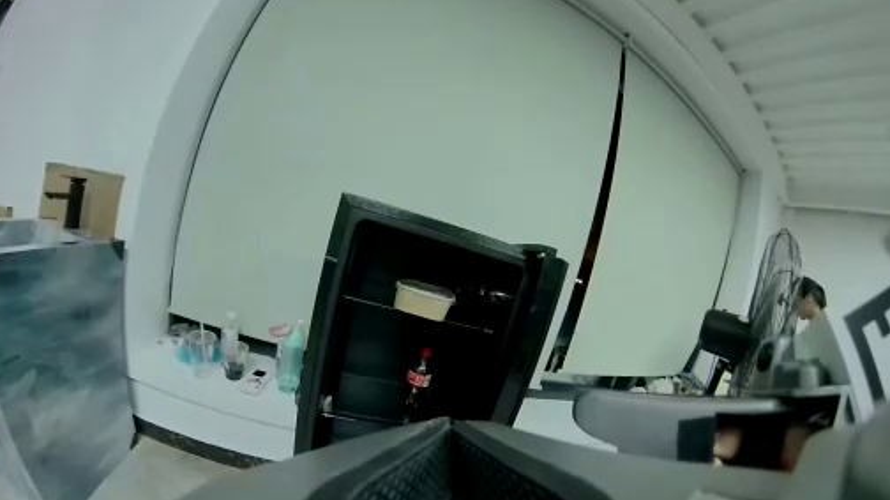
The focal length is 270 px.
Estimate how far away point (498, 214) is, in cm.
107.3
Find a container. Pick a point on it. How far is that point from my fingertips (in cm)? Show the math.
Where the fingertips would meet: pixel (460, 413), depth: about 11.0 cm
Container: pixel (421, 299), depth: about 48.3 cm
Ahead = object depth - fingertip depth = 48.3 - 11.0 = 37.3 cm
Right of the fingertips: about -4.6 cm
Down from the fingertips: about -3.7 cm
Total distance = sqrt(ahead^2 + right^2 + down^2) = sqrt(37.3^2 + (-4.6)^2 + (-3.7)^2) = 37.8 cm
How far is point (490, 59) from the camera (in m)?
0.952
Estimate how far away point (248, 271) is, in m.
0.862
